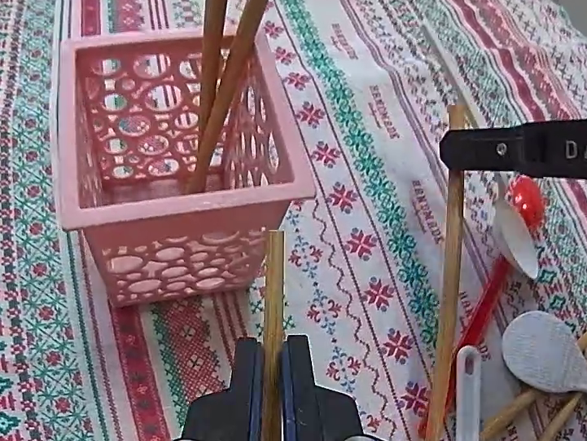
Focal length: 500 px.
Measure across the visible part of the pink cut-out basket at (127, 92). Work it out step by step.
True span ≈ 7.8 cm
Edge pixels: (59, 176), (305, 150)
Span in the image = √((305 − 59)² + (176 − 150)²) = 247 px
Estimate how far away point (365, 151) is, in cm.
29.5
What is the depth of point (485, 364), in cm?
25.0
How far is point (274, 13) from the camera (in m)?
0.347
